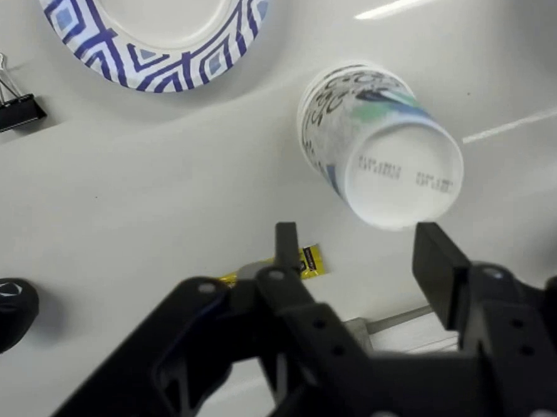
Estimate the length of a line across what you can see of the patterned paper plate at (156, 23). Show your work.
Actual span ~ 13.4 cm
Opposite edges: (54, 29), (259, 29)
Span in pixels = 259 - 54 = 205 px
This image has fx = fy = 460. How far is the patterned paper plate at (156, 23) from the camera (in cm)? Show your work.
Depth = focal length * actual span / span in pixels = 460 * 13.4 / 205 = 30.1 cm
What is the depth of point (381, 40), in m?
0.345
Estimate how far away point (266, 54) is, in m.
0.346
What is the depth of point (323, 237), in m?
0.406
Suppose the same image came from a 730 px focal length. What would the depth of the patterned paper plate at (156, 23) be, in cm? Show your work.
Depth = focal length * actual span / span in pixels = 730 * 13.4 / 205 = 47.7 cm
